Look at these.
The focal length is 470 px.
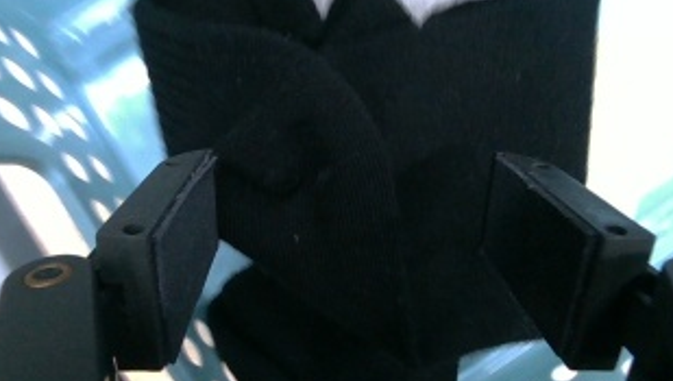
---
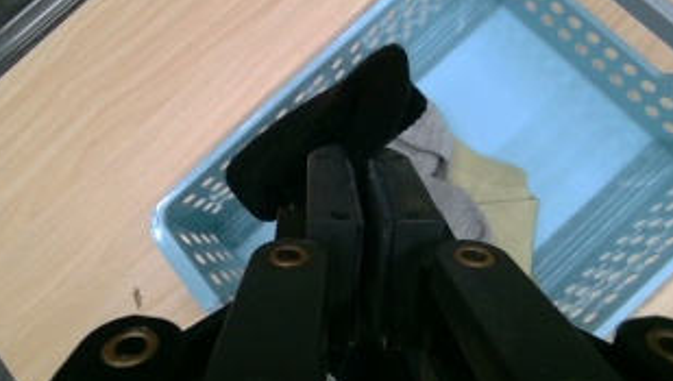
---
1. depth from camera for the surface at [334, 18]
362 mm
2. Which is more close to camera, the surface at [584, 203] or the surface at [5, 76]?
The surface at [584, 203]
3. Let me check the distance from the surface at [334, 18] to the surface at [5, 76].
277 mm
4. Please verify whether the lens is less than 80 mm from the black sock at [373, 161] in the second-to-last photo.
No
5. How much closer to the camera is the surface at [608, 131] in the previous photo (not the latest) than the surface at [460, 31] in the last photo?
168 mm
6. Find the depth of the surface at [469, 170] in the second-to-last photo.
134 mm
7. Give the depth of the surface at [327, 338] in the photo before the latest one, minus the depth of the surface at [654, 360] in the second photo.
87 mm
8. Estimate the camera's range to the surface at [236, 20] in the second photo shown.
369 mm
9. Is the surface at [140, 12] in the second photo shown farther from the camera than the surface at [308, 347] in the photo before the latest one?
Yes
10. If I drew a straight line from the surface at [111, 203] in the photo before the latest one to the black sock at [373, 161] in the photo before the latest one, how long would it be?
78 mm
